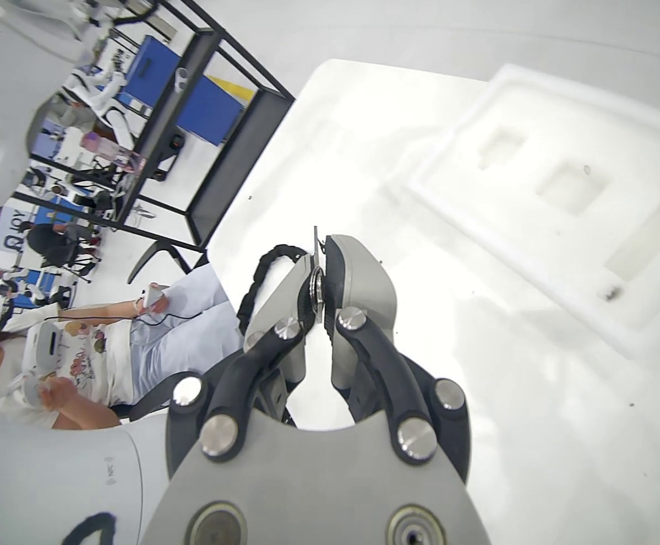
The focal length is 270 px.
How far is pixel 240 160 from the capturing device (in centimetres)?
116.0

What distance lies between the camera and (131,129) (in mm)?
2705

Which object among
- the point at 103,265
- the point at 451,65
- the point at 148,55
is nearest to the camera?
the point at 451,65

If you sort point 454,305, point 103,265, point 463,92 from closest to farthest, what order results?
point 454,305 → point 463,92 → point 103,265

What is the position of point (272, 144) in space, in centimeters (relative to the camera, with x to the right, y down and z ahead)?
(-15.5, -33.6, 66.5)

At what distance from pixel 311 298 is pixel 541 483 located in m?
0.337

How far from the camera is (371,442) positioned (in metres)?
0.062

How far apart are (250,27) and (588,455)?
3.835 m

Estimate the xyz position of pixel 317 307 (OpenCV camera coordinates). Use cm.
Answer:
(-0.6, 1.4, 11.3)

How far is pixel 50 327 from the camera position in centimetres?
72.3

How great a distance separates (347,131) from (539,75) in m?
0.326

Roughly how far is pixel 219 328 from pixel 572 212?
78.9 cm

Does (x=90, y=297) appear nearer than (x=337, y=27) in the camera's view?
No

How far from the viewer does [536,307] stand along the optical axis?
0.952 ft

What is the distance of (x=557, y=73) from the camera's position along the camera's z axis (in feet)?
2.675

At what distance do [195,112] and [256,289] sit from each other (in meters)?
2.090

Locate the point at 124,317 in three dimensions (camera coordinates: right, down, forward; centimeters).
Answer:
(-70.5, 15.3, 88.1)

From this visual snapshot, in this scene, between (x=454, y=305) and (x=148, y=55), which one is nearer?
(x=454, y=305)

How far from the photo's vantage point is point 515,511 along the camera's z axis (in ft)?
0.870

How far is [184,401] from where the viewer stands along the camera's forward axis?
6.9cm

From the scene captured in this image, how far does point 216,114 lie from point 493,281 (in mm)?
2409

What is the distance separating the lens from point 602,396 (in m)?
0.244

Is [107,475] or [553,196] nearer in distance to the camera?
[553,196]
